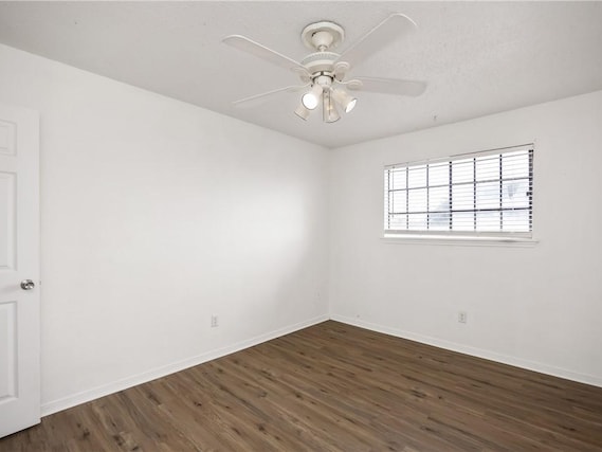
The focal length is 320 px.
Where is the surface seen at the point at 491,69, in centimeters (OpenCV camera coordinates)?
(144, -118, 242)

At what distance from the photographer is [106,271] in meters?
2.68

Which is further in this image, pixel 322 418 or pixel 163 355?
pixel 163 355

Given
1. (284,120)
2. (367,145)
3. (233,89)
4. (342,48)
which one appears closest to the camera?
(342,48)

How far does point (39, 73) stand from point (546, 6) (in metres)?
3.27

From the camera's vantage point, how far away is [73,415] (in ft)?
7.76

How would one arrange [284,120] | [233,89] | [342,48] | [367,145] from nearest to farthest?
[342,48]
[233,89]
[284,120]
[367,145]

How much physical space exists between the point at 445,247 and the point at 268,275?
214cm

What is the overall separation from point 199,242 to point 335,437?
6.92ft

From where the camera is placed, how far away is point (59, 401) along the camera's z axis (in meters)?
2.42

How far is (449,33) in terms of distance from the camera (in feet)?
6.48

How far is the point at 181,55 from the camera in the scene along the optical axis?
2.28 metres

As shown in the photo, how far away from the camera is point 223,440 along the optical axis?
2.10 metres

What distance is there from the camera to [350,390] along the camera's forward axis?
2746mm

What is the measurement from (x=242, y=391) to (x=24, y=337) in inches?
63.2

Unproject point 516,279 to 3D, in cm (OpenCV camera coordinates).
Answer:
(218, 54, 324)

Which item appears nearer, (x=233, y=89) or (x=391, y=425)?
(x=391, y=425)

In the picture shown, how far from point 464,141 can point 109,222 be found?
3.65 meters

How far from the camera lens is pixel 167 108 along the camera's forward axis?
3.02m

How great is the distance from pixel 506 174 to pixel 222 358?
3.53 metres

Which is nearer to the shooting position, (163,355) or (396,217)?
(163,355)

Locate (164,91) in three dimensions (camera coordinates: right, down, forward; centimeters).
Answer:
(-122, -120, 290)

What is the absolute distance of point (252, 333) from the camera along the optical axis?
12.5 ft
